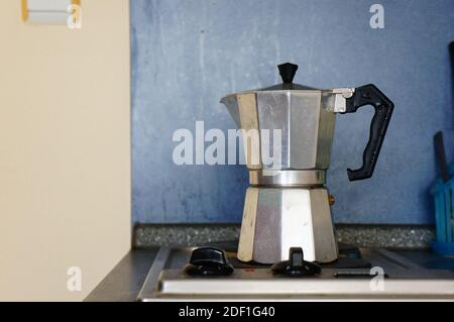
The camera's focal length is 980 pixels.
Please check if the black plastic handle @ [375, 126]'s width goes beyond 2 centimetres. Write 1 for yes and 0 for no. 1
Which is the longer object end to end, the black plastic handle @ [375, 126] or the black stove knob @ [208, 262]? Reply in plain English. That's the black plastic handle.
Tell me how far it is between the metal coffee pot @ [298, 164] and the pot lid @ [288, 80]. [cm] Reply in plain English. Straight line: 9.1 centimetres.
